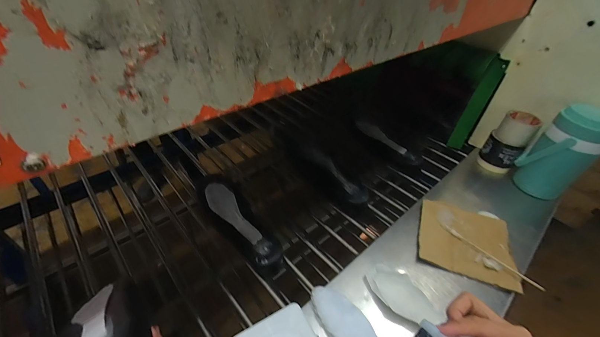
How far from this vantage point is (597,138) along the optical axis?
1.984 feet

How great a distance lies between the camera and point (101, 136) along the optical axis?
0.555ft

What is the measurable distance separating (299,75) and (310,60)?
0.02 m

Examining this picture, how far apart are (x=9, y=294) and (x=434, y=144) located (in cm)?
137.7

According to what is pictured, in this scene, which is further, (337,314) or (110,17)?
(337,314)

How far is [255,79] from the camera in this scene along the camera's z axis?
223 millimetres

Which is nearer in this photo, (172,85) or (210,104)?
(172,85)

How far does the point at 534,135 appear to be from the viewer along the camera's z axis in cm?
72.2

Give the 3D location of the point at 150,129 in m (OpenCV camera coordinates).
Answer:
(-0.102, -0.027, 0.187)

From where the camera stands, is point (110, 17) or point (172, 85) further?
point (172, 85)

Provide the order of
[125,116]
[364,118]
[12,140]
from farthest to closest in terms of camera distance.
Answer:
1. [364,118]
2. [125,116]
3. [12,140]

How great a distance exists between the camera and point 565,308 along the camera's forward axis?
4.348ft

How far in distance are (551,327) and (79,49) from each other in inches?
76.54

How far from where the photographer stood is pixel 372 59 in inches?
12.54

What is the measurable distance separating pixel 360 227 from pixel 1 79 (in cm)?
63.2

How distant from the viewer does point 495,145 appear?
0.75m

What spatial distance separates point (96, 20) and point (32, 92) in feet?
0.16

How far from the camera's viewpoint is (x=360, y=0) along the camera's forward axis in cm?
25.3

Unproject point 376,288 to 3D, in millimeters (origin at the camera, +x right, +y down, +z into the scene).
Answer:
(136, 213, 483)

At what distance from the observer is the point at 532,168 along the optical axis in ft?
2.33

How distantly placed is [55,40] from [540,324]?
6.324 feet

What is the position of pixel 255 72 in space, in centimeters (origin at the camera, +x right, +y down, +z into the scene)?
(-3.6, -7.8, 22.0)

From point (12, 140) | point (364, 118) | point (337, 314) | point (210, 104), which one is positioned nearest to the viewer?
point (12, 140)
